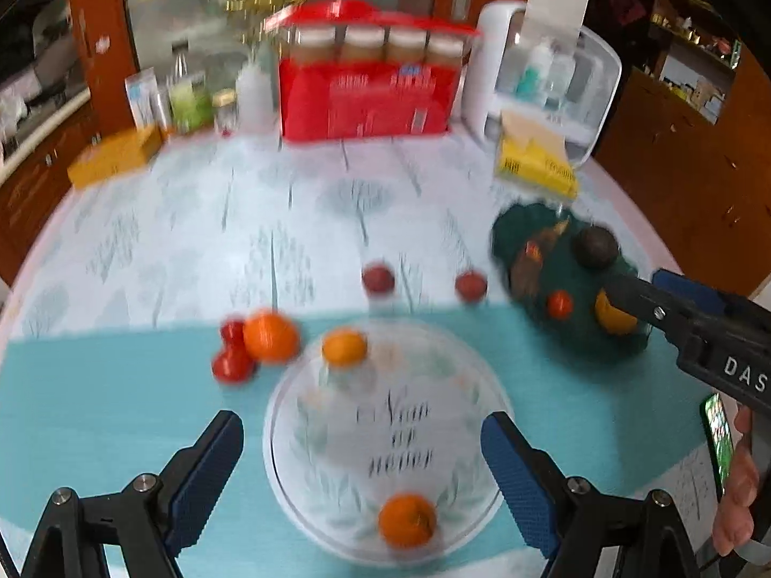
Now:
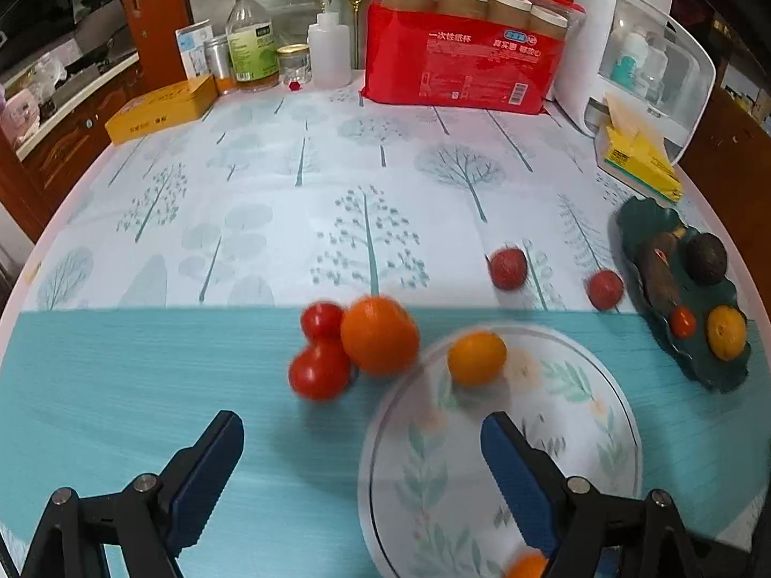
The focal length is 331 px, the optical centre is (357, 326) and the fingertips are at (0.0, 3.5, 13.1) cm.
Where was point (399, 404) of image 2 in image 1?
[291, 386]
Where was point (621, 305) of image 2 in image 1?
[489, 298]
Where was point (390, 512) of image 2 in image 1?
[287, 464]
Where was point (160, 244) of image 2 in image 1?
[121, 281]
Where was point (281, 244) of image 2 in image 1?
[210, 276]
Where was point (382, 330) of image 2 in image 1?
[269, 333]
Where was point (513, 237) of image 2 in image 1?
[391, 253]
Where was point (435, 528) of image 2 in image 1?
[322, 476]
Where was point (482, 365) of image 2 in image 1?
[351, 355]
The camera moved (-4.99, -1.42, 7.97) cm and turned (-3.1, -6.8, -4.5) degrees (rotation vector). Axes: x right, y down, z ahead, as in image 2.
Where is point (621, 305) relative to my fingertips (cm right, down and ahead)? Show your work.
Match in image 1: (489, 298)
Lens distortion: too large to triangulate
Depth by eye ≈ 21.7 cm
Right of the camera ≈ 22.7 cm
Down from the camera ≈ -1.8 cm
From the fingertips = (right, down, depth) − fingertips = (22.7, -1.8, 21.7) − (0.0, 3.5, 13.1) = (22.7, -5.3, 8.6) cm
Would closing now pinch that exact spot? no
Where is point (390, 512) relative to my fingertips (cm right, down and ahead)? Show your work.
Match in image 1: (287, 464)
Lens distortion: too large to triangulate
Depth by eye ≈ 15.7 cm
Right of the camera ≈ 1.8 cm
Down from the camera ≈ 10.0 cm
From the fingertips = (right, down, depth) − fingertips = (1.8, 10.0, 15.7) − (0.0, 3.5, 13.1) = (1.8, 6.5, 2.6) cm
Would closing now pinch that exact spot? no
